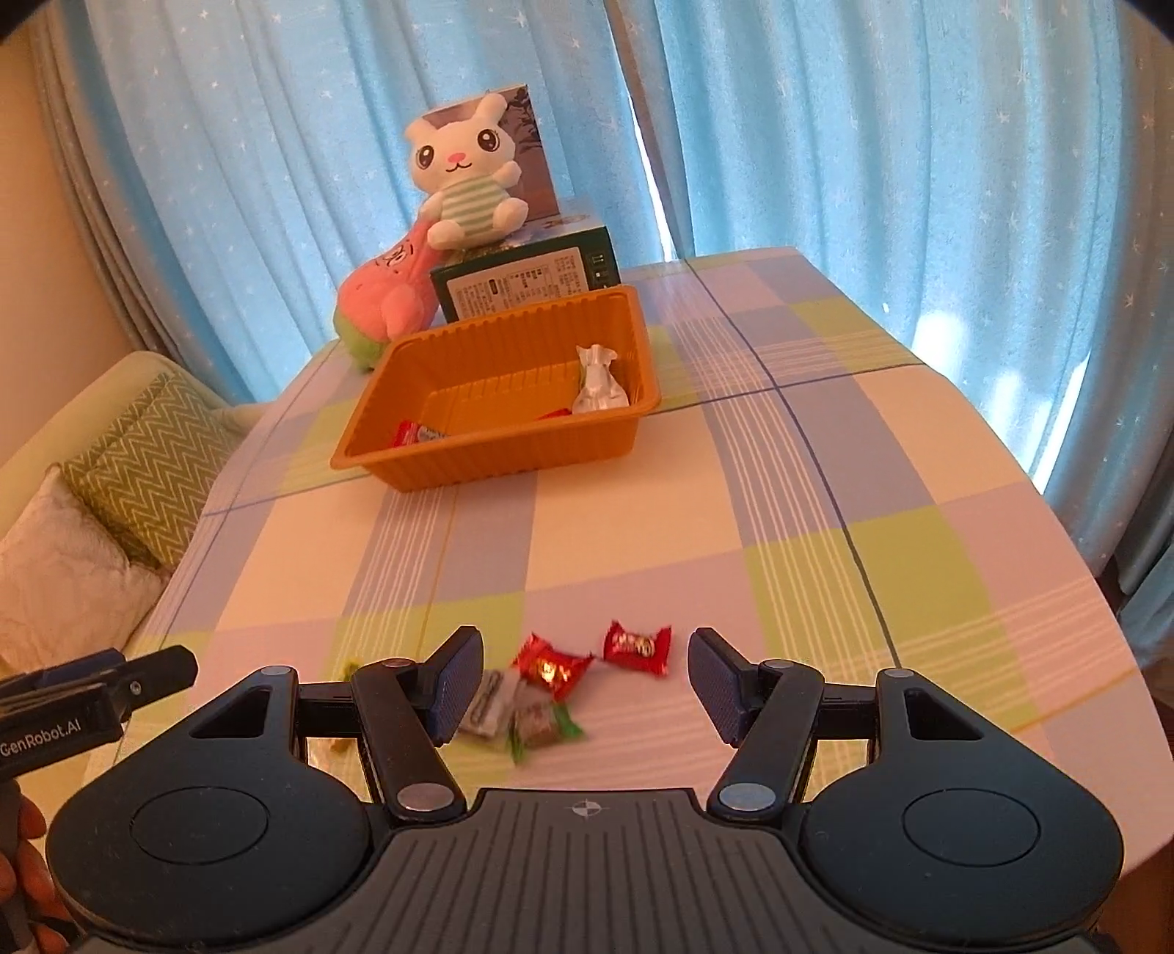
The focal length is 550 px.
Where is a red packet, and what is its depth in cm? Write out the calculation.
Location: (633, 650)
Endpoints: (604, 645), (668, 652)
Size in pixels = sqrt((668 - 604)^2 + (652 - 645)^2) = 64 px
Physical size: about 3.6 cm
Depth = focal length * physical size / size in pixels = 550 * 3.6 / 64 = 30.9 cm
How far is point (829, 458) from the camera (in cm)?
38.8
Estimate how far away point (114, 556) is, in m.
0.895
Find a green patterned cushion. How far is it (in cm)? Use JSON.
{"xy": [148, 475], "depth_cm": 94.6}
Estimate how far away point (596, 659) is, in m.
0.312
